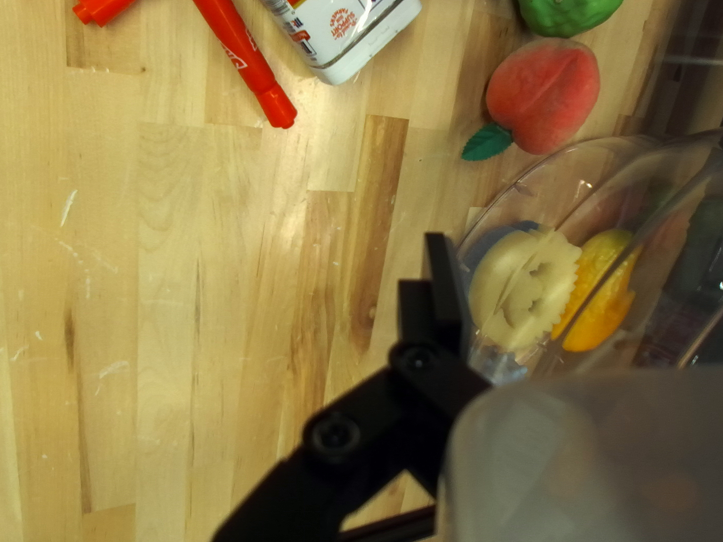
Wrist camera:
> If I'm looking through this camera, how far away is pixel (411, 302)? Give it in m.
About 0.126 metres.
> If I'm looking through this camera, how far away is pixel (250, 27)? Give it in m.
About 0.310 metres.
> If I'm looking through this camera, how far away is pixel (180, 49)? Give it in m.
About 0.298 metres.
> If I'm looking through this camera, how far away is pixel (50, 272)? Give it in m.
About 0.314 metres.
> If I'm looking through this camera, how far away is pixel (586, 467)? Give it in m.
About 0.065 metres.
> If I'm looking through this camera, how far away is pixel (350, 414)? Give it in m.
About 0.096 metres.
